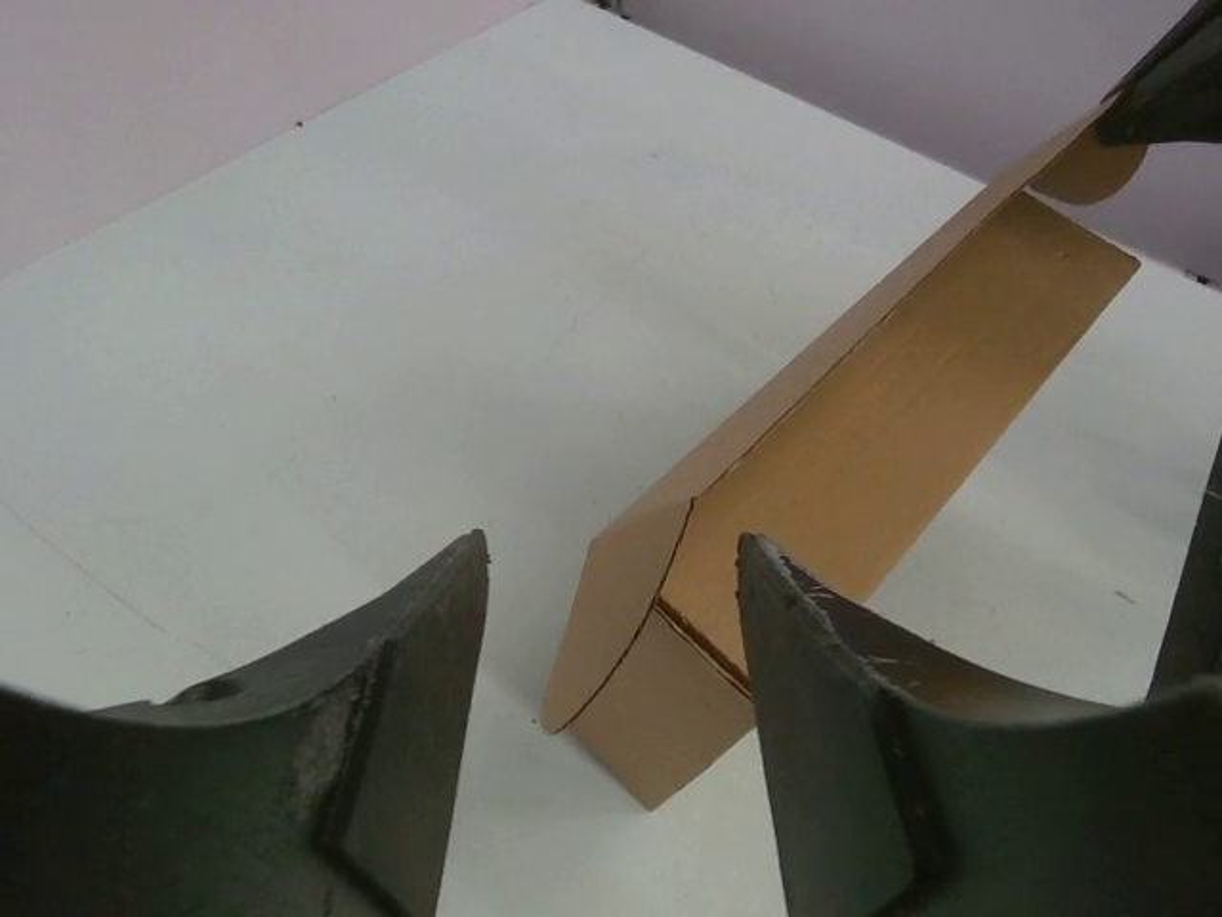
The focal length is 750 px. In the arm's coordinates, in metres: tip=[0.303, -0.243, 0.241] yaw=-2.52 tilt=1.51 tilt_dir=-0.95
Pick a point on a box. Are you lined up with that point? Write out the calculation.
Box: pixel (879, 440)
Where the gripper would land if it went straight down: (599, 628)
Offset right in the image ≈ 0.089 m
Offset up in the image ≈ 0.071 m
Image right, in the arm's axes = (cos(yaw), sin(yaw)) = (cos(-2.52), sin(-2.52)) = (-0.813, -0.582)
Image up, in the arm's axes = (-sin(yaw), cos(yaw)) = (0.582, -0.813)
Move = offset right × image right + offset up × image up = 0.089 × (-0.813, -0.582) + 0.071 × (0.582, -0.813) = (-0.031, -0.110) m
New position = tip + move = (0.303, -0.243) + (-0.031, -0.110) = (0.272, -0.353) m
Length of the move = √((-0.031)² + (-0.110)²) = 0.114 m
Lined up (within 0.02 m)? 0.114 ≥ 0.02, so no
